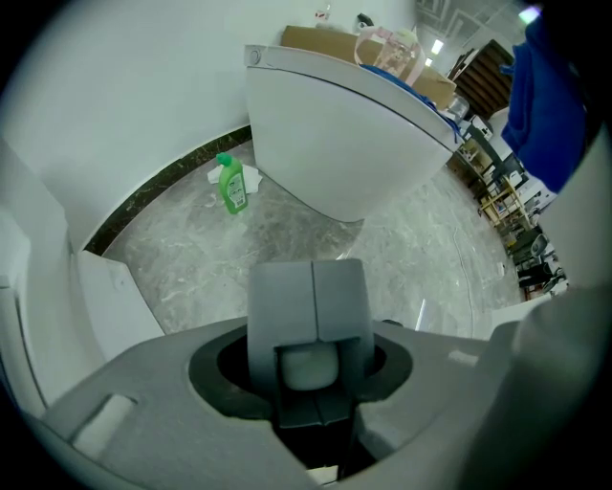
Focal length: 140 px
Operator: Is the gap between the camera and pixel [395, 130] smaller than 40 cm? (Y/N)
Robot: Y
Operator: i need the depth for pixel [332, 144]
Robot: 33.6 cm
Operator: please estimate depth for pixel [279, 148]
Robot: 46.0 cm
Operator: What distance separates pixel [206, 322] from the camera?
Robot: 34.9 cm
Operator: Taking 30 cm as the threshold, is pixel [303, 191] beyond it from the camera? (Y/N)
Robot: Y
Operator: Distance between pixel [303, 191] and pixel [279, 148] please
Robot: 18.4 cm
